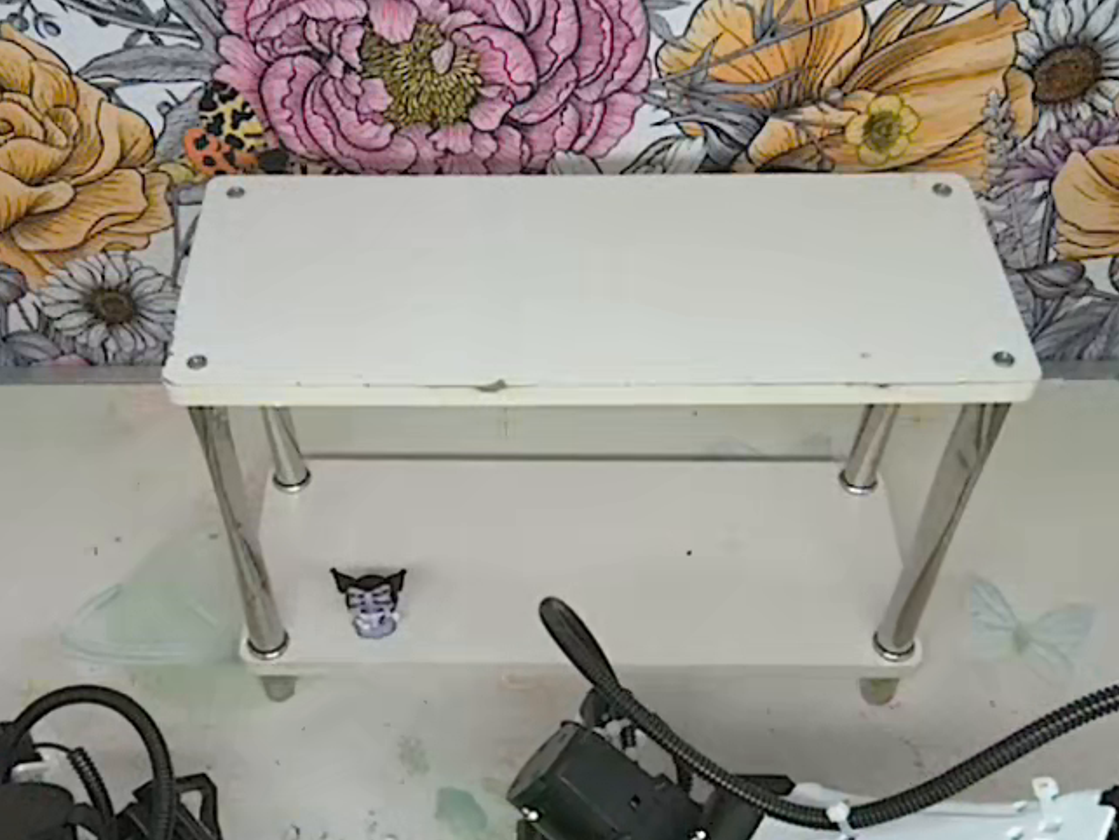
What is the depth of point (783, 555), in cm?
102.5
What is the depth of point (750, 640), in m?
0.97
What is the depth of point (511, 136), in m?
1.07
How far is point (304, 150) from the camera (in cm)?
108.3
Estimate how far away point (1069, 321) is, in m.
1.25
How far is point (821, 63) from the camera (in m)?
1.03
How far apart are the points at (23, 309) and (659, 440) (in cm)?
59.1
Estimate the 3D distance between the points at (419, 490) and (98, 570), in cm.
27.4
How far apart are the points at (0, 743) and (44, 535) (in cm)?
39.9
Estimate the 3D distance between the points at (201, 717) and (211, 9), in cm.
53.1
